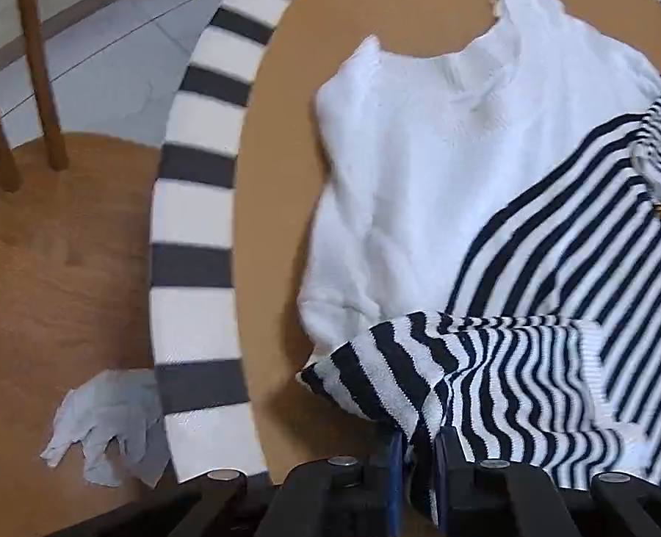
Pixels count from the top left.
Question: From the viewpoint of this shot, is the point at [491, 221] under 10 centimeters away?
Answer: No

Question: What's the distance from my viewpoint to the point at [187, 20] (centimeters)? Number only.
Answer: 117.2

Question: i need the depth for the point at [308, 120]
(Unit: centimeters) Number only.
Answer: 25.7

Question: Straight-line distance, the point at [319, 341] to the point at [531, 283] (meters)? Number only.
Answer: 0.123

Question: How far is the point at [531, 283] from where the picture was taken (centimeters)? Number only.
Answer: 26.9

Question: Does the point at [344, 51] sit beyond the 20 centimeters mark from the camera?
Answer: Yes

